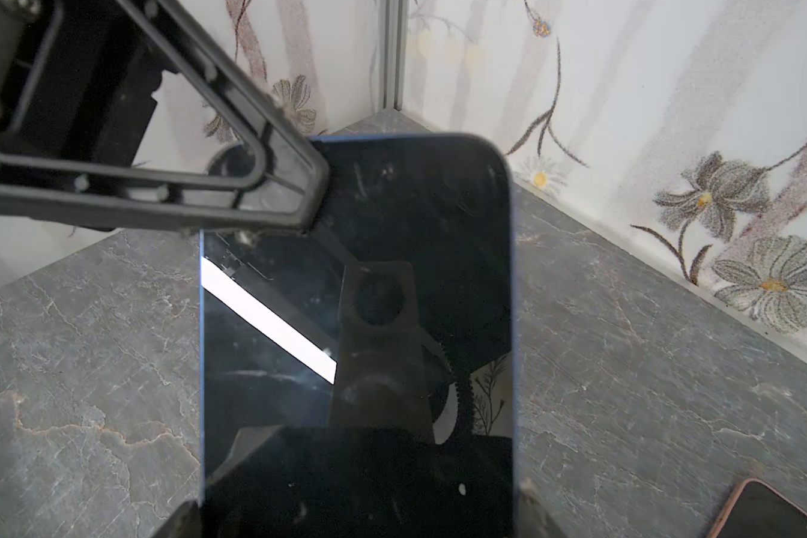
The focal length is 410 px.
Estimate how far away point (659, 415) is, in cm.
38.3
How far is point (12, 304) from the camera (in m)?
0.483
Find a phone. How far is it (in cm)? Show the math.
Position in the image: (356, 385)
Edge pixels: (202, 405), (501, 401)
Size in the image = √((501 − 202)² + (405 − 401)²) = 299 px
Real size ≈ 6.6 cm
Depth = focal length × real size ÷ size in the image = 410 × 6.6 ÷ 299 = 9.1 cm
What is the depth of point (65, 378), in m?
0.422
